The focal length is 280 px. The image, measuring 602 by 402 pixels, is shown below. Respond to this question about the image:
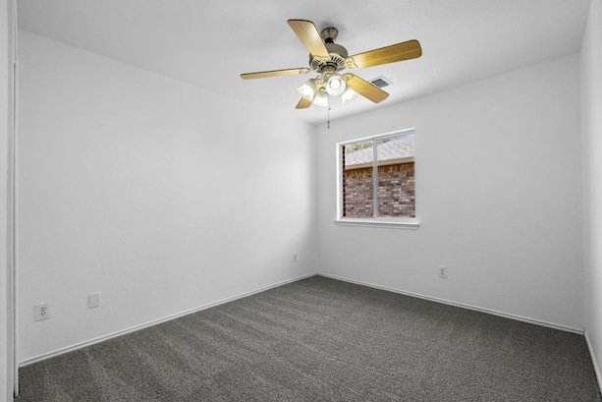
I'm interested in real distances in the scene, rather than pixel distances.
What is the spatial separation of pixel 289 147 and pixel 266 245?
4.84 ft

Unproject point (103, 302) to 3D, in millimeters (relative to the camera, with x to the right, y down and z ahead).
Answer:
(-1725, 885, 2508)

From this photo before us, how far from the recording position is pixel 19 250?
2.12m

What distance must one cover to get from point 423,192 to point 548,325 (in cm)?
174

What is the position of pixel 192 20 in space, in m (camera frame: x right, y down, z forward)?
(-0.77, -1.30, 2.06)

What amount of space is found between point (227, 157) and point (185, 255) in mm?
1231

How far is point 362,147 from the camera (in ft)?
14.0

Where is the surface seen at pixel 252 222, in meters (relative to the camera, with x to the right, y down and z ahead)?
(-0.63, 0.28, 3.74)

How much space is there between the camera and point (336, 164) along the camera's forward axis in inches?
175

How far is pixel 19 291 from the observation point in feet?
6.93

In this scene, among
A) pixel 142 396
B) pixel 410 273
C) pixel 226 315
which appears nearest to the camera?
pixel 142 396

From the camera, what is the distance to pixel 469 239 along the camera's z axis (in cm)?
309

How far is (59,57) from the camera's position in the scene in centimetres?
233

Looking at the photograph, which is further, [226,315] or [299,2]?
[226,315]

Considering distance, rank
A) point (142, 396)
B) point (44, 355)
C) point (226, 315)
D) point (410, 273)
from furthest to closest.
point (410, 273), point (226, 315), point (44, 355), point (142, 396)

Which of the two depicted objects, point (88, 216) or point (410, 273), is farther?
point (410, 273)

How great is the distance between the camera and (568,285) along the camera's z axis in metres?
2.52

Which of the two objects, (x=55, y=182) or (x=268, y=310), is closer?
(x=55, y=182)

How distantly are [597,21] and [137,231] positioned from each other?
381 centimetres

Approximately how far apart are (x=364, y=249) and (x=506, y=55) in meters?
2.68

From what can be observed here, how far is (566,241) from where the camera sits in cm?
253

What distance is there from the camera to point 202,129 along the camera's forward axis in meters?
3.25

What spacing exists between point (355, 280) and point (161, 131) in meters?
3.16
